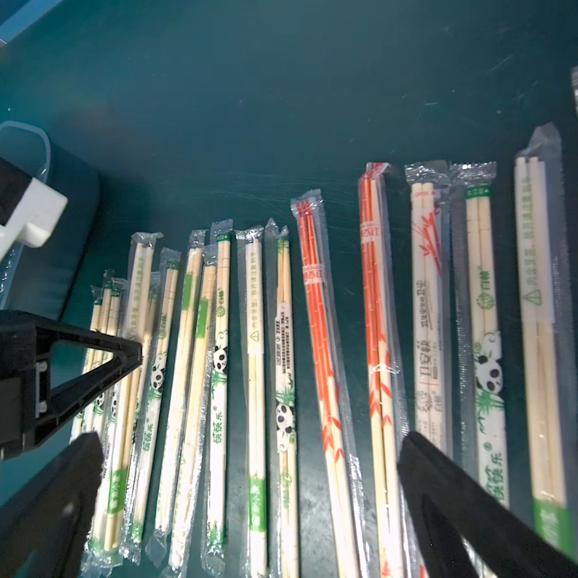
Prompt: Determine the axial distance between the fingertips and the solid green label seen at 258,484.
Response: 7.0 centimetres more.

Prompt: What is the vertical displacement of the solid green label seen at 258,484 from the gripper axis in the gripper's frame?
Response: Roughly 11.8 centimetres down.

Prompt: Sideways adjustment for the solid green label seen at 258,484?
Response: For the solid green label seen at 258,484: 0.9 centimetres to the right.

